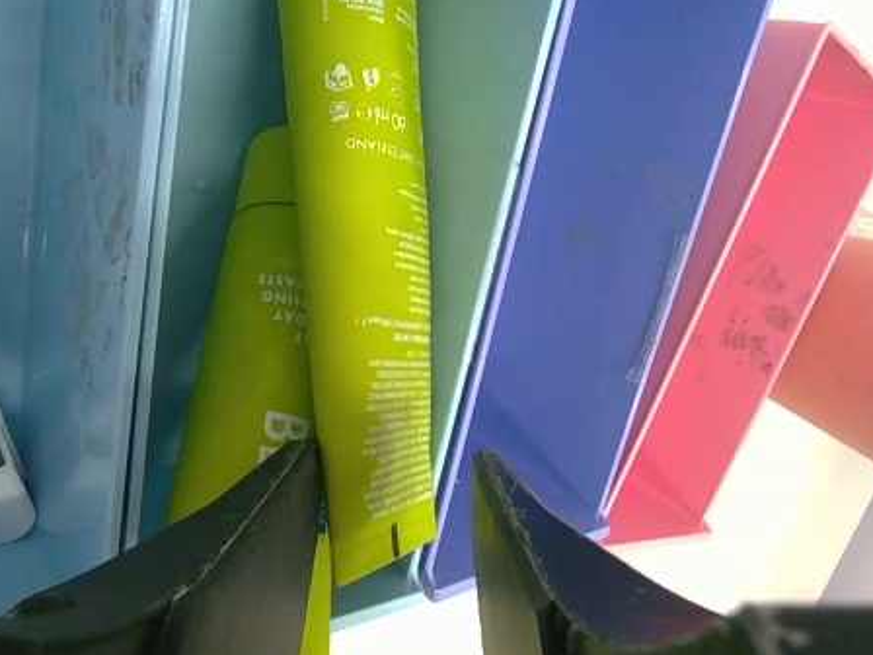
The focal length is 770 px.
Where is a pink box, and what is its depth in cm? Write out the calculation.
Position in the image: (819, 117)
Endpoints: (673, 535), (844, 41)
Size in the image = sqrt((844 - 673)^2 + (535 - 41)^2) = 523 px
Physical size: about 16.7 cm
Distance from the camera = focal length * physical size / size in the image = 770 * 16.7 / 523 = 24.6 cm
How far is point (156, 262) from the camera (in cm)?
11.8
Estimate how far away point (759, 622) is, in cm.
3.3
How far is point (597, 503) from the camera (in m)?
0.24
